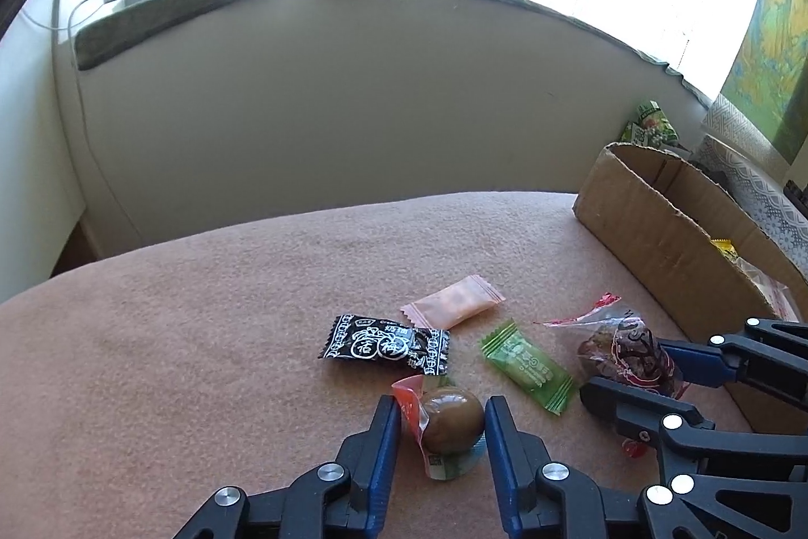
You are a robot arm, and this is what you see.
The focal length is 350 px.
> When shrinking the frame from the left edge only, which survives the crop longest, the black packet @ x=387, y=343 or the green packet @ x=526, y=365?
The green packet
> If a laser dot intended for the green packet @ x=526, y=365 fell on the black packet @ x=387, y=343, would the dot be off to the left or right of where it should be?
Left
